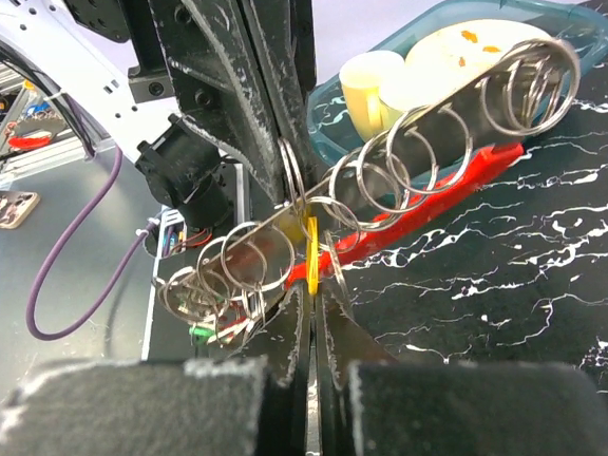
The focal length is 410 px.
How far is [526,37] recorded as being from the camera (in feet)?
1.793

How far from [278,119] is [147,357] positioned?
1.399 ft

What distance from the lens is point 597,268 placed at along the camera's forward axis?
15.18 inches

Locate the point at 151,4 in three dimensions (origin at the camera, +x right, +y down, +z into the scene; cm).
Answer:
(-5.3, -7.7, 14.5)

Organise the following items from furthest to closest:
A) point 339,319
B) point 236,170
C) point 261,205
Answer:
point 236,170, point 261,205, point 339,319

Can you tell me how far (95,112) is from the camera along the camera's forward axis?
0.431 meters

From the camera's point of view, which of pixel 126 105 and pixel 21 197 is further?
pixel 21 197

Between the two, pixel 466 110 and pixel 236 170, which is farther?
pixel 236 170

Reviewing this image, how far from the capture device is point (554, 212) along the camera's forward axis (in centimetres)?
43.5

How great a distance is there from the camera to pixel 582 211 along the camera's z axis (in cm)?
42.7

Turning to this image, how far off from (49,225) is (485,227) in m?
0.656

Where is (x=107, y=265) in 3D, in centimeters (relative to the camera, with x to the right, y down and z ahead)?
(-27.4, 5.2, 58.2)

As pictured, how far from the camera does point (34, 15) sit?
40.4cm

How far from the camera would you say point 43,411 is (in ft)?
0.106

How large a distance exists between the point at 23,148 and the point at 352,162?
98.0 centimetres

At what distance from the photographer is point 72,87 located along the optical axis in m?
0.424

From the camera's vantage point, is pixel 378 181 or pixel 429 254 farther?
pixel 429 254

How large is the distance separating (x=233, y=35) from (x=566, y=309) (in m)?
0.387

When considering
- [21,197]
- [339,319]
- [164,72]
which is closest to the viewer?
[339,319]

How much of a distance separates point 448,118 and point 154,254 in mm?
525

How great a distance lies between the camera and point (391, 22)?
70.9cm

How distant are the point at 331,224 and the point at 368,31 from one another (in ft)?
2.276

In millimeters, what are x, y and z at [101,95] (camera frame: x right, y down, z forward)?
(-208, -136, 432)
